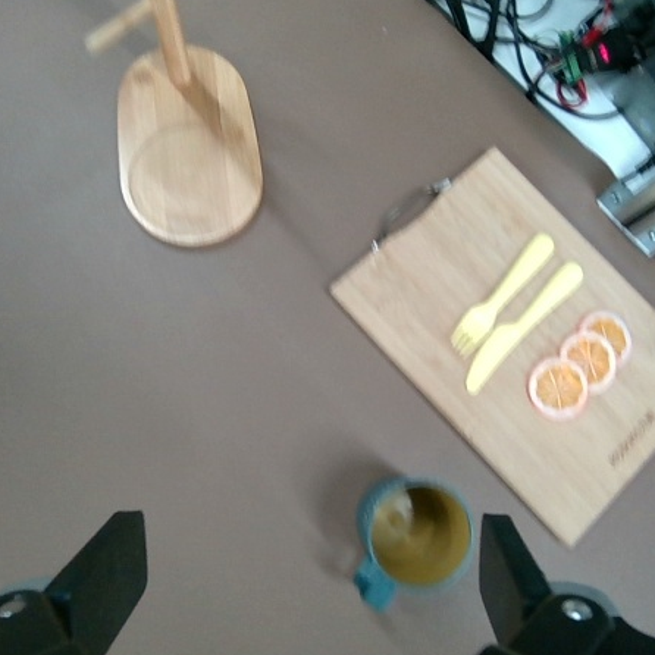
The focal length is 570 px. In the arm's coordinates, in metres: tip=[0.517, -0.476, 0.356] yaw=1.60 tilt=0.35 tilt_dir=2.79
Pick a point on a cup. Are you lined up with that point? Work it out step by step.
Cup: at (413, 522)
Spot straight below the gripper: (285, 495)
Offset right in the image ≈ 0.113 m
Offset up in the image ≈ -0.025 m
Image right, in the arm's axes = (cos(yaw), sin(yaw)) = (cos(1.60), sin(1.60)) = (-0.029, 1.000)
Image up, in the arm's axes = (-sin(yaw), cos(yaw)) = (-1.000, -0.029)
Move = offset right × image right + offset up × image up = 0.113 × (-0.029, 1.000) + (-0.025) × (-1.000, -0.029) = (0.022, 0.114) m
Goal = tip + move = (0.517, -0.476) + (0.022, 0.114) = (0.539, -0.362) m
Length of the move = √(0.022² + 0.114²) = 0.116 m
Lined up (within 0.02 m)? 0.116 ≥ 0.02, so no
